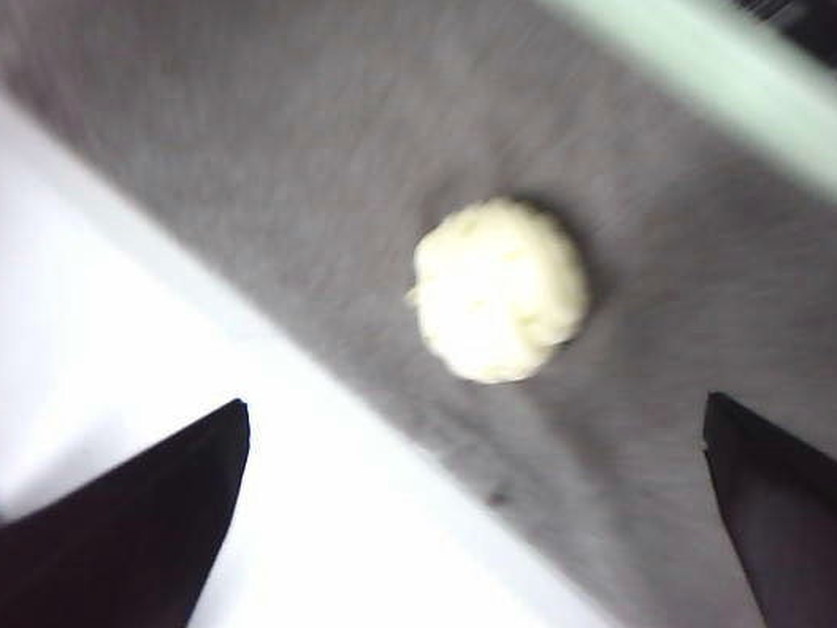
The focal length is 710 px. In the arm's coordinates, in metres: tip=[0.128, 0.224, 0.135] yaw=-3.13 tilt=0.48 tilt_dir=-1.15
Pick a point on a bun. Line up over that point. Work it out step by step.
Bun: at (496, 289)
Going straight down, the gripper lands at: (541, 368)
Error right in the image ≈ -0.012 m
Error up in the image ≈ 0.023 m
Image right, in the arm's axes = (cos(yaw), sin(yaw)) = (cos(-3.13), sin(-3.13)) = (-1.000, -0.012)
Image up, in the arm's axes = (-sin(yaw), cos(yaw)) = (0.012, -1.000)
Move = error right × image right + error up × image up = -0.012 × (-1.000, -0.012) + 0.023 × (0.012, -1.000) = (0.012, -0.023) m
New position = tip + move = (0.128, 0.224) + (0.012, -0.023) = (0.140, 0.201) m
Distance to move = √(0.012² + (-0.023)²) = 0.026 m
Lined up already (within 0.02 m)? 0.026 ≥ 0.02, so no
